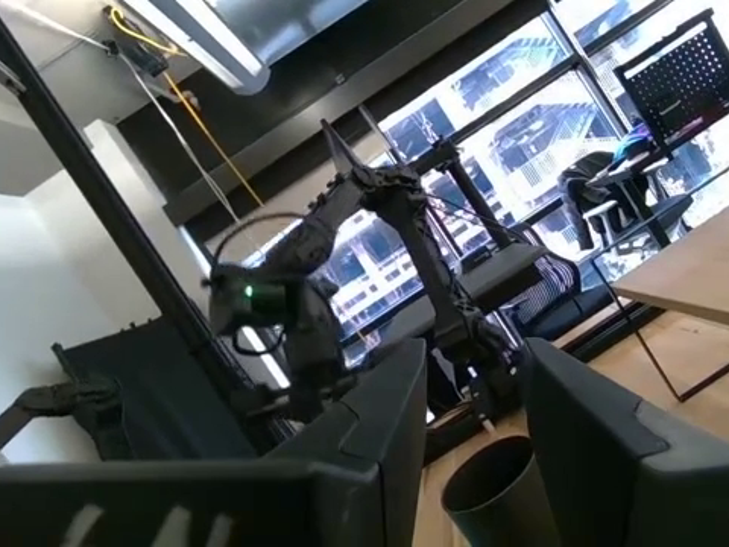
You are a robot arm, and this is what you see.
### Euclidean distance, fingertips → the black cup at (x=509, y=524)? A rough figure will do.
24 cm.

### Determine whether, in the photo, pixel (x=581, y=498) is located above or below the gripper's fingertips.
Below.

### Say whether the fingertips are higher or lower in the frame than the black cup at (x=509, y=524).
Higher.

